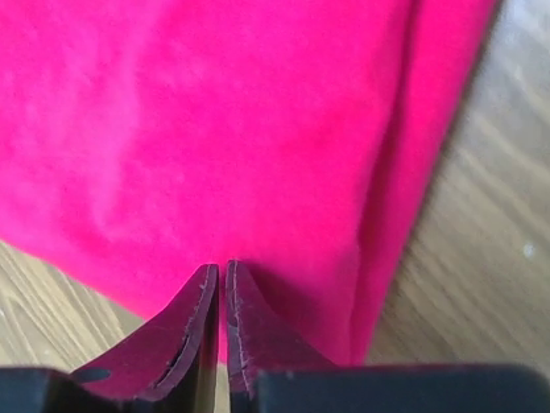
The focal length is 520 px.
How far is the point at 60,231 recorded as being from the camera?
185 mm

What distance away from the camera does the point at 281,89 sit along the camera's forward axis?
0.465 ft

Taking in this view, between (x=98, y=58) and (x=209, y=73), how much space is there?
4.7 centimetres

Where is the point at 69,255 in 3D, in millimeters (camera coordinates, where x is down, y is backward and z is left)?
(18, -185, 75)

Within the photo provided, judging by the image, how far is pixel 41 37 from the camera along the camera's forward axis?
7.18 inches

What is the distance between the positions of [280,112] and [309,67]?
1.4cm

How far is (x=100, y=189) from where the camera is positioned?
177 mm

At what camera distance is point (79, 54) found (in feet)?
0.578

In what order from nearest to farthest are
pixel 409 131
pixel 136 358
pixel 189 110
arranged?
pixel 136 358 → pixel 409 131 → pixel 189 110

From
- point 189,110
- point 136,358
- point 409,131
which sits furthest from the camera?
point 189,110

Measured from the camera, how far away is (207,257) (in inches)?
6.34

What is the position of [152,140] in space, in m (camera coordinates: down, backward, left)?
(-0.021, -0.163, 0.039)

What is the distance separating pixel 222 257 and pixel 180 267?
0.017 metres

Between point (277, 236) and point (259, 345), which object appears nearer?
point (259, 345)

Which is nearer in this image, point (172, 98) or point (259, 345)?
point (259, 345)

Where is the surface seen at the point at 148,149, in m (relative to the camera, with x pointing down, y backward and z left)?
(-0.018, -0.164, 0.041)

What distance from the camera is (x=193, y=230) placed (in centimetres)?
16.2

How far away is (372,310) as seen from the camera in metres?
0.147

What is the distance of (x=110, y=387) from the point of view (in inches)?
2.65

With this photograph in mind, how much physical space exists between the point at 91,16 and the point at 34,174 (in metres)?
0.063

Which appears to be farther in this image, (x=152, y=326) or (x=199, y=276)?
(x=199, y=276)
